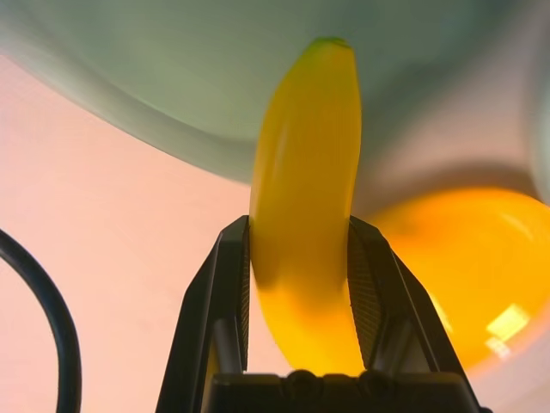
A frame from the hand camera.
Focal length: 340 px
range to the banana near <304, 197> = 4in.
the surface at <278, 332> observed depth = 5in.
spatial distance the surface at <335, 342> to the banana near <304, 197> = 2in.
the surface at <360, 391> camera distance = 2in.
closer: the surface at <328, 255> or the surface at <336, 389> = The surface at <336, 389>.
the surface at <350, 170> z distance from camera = 4in.
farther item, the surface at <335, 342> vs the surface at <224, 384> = The surface at <335, 342>.
